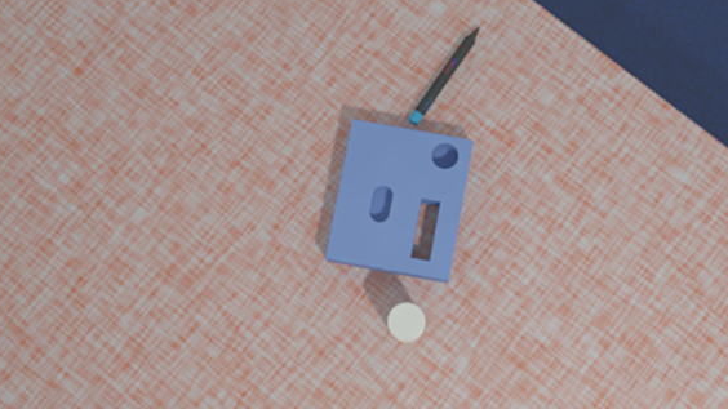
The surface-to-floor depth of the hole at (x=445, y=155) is 0.017 m.
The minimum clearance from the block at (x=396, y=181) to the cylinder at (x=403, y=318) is 0.024 m.
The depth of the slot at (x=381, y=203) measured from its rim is 0.012 m.
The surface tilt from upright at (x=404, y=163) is 90 degrees.
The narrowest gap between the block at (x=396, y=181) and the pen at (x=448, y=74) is 0.009 m.
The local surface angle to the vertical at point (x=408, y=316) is 90 degrees.
